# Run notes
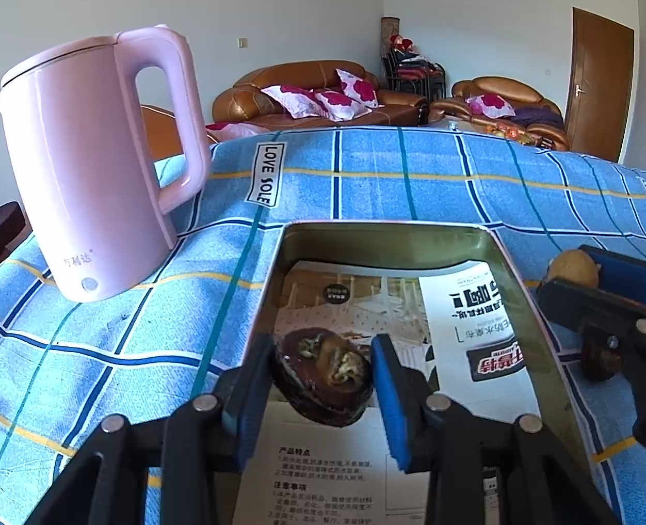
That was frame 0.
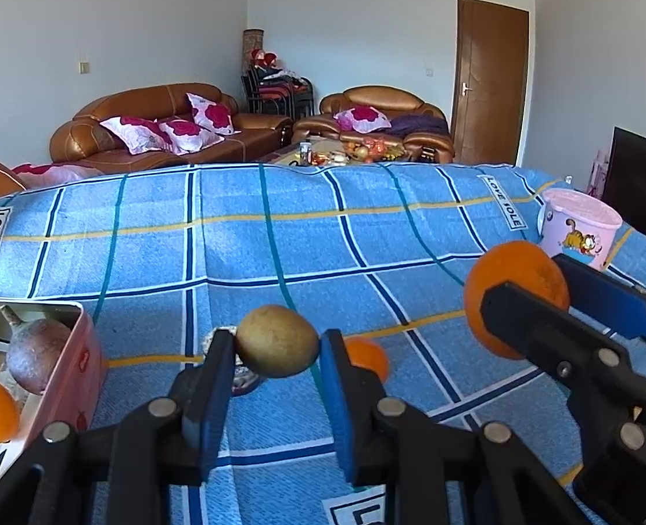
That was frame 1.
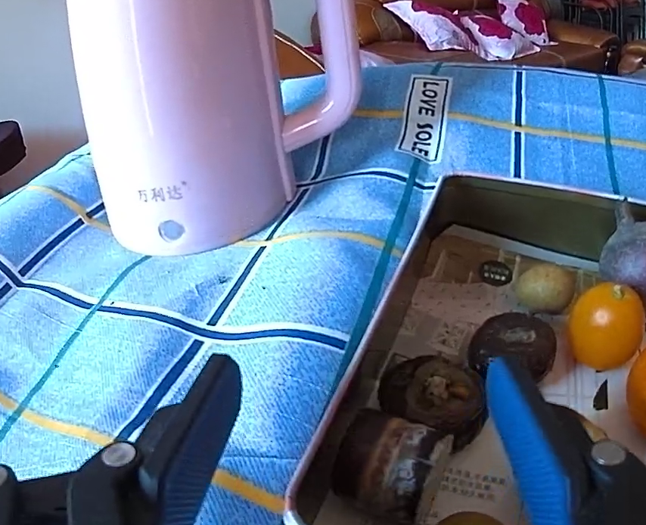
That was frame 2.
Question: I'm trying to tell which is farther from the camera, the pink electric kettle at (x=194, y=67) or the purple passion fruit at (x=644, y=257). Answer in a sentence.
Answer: In terms of distance to the camera, between the pink electric kettle at (x=194, y=67) and the purple passion fruit at (x=644, y=257) the larger belongs to the pink electric kettle.

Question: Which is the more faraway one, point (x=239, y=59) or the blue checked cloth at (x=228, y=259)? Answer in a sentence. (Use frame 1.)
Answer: Given point (x=239, y=59) and the blue checked cloth at (x=228, y=259), the farther one from the lens is point (x=239, y=59).

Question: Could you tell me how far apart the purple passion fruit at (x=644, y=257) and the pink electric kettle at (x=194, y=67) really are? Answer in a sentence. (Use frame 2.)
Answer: The pink electric kettle at (x=194, y=67) lies at a distance from the purple passion fruit at (x=644, y=257) of about 10 inches.

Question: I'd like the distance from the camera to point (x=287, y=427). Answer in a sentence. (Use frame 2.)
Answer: From the look of it, point (x=287, y=427) is 7 inches from the camera.

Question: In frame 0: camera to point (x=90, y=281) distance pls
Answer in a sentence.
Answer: Looking through the camera, point (x=90, y=281) is about 8 inches away.

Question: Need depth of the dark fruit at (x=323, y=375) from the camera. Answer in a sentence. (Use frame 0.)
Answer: In camera coordinates, the dark fruit at (x=323, y=375) has a depth of 4 inches.

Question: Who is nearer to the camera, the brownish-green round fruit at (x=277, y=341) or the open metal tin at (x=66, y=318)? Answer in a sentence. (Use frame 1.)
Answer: Looking at the brownish-green round fruit at (x=277, y=341) and the open metal tin at (x=66, y=318), the camera sits closer to the brownish-green round fruit.

